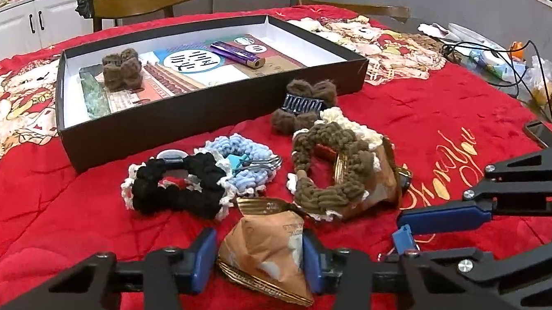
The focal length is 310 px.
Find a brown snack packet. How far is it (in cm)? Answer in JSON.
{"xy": [264, 246], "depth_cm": 13.3}
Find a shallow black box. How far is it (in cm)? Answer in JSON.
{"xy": [113, 136], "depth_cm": 21.5}
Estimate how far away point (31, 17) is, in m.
1.17
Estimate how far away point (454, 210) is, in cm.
15.0
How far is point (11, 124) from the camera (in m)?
0.26
